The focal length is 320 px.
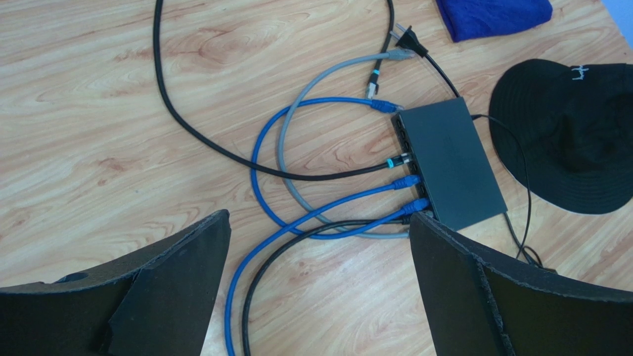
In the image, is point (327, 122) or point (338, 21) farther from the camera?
point (338, 21)

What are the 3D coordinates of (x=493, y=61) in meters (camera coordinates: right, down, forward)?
(0.259, -0.179, 0.478)

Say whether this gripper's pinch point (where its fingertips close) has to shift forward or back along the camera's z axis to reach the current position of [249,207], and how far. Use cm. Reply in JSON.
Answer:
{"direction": "forward", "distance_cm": 20.2}

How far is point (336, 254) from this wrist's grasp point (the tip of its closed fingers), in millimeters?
224

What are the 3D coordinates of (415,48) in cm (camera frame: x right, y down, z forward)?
(12.7, -17.7, 42.7)

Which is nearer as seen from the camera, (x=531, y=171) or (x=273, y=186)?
(x=273, y=186)

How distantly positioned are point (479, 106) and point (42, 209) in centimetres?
53.3

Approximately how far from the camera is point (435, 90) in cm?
44.2

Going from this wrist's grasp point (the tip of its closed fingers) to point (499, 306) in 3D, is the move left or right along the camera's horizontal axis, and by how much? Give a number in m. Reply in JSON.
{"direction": "right", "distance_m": 0.043}

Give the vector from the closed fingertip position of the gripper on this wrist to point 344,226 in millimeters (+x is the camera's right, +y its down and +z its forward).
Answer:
(27, 32, 214)

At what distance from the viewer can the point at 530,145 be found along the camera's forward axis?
17.74 inches

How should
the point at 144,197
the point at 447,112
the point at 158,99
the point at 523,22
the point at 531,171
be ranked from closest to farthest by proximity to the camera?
the point at 144,197 → the point at 158,99 → the point at 447,112 → the point at 531,171 → the point at 523,22

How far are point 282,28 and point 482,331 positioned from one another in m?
0.41

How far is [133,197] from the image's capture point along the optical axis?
32.6cm

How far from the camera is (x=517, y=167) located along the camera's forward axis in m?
0.45

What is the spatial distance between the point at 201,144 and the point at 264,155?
0.229 feet

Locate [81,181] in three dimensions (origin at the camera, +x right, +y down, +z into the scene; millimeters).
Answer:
(-239, 0, 317)

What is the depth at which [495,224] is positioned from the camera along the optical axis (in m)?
0.42

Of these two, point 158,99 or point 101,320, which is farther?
point 158,99

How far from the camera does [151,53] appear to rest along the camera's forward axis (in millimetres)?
359

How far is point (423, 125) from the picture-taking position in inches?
15.54

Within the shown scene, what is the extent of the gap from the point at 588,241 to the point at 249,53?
0.53 meters

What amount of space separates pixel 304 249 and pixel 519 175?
0.32 meters

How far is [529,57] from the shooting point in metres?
0.50

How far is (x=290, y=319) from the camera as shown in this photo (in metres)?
0.34

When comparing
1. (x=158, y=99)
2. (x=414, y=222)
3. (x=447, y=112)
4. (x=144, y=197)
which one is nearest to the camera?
(x=414, y=222)

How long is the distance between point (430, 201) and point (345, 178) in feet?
0.34
